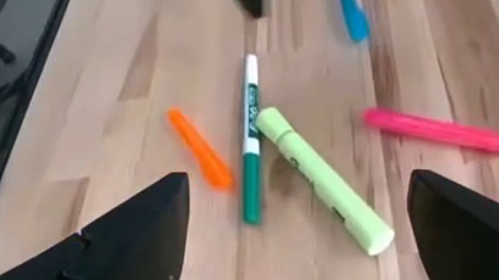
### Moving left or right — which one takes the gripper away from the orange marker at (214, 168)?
right

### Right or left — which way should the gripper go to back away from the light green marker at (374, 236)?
left

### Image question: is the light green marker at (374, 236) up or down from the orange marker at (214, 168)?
down

